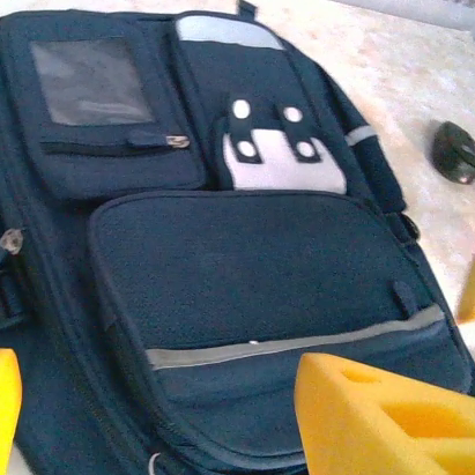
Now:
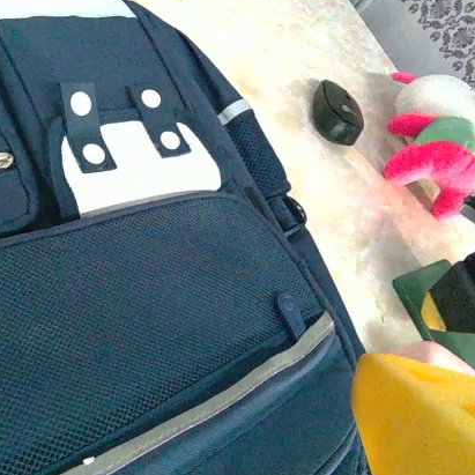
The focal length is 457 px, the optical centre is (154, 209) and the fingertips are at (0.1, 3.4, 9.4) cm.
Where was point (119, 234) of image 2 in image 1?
[266, 207]
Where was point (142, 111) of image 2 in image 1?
[284, 123]
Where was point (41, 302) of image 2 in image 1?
[212, 239]
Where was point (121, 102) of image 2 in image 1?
[269, 114]
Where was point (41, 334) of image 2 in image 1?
[213, 259]
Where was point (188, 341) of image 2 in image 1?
[320, 294]
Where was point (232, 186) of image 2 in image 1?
[355, 195]
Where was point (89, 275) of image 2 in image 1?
[244, 230]
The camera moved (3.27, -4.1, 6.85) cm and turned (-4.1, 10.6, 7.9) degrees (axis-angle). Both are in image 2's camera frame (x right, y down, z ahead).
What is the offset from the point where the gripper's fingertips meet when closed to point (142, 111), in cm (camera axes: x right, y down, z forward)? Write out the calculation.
In image 1: (284, 123)
Lens distortion: small
Corrected for the turn = (284, 123) rotated by (4.1, -10.6, -7.9) degrees = (183, 81)
Disparity in x = 183 - 142 = 41 px
Pixels from centre = 183 - 154 = 29 px
Depth = (focal length * move right - pixels from centre * move ahead) / disparity = (457 * 3.27 - 29 * 6.85) / 41 = (1494.39 - 198.65) / 41 = 1295.74 / 41 = 31.6 cm
Right of the camera = (x - centre x) * depth / focal length = (142 - 154) * 31.6 / 457 = -0.8 cm
Down from the camera = (y - centre y) * depth / focal length = (111 - 209) * 31.6 / 457 = -6.8 cm
From the fingertips = (right, down, depth) - fingertips = (-0.8, -6.8, 31.6) - (0.1, 3.4, 9.4) = (-0.9, -10.2, 22.2) cm
Between the fingers? no
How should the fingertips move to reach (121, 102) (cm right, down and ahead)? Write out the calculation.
In image 1: (269, 114)
Lens distortion: small
Corrected for the turn = (269, 114) rotated by (4.1, -10.6, -7.9) degrees = (168, 73)
Disparity in x = 168 - 121 = 47 px
Pixels from centre = 168 - 154 = 14 px
Depth = (focal length * move right - pixels from centre * move ahead) / disparity = (457 * 3.27 - 14 * 6.85) / 47 = (1494.39 - 95.9) / 47 = 1398.49 / 47 = 29.8 cm
Right of the camera = (x - centre x) * depth / focal length = (121 - 154) * 29.8 / 457 = -2.2 cm
Down from the camera = (y - centre y) * depth / focal length = (102 - 209) * 29.8 / 457 = -7.0 cm
From the fingertips = (right, down, depth) - fingertips = (-2.2, -7.0, 29.8) - (0.1, 3.4, 9.4) = (-2.3, -10.4, 20.4) cm
Between the fingers? no
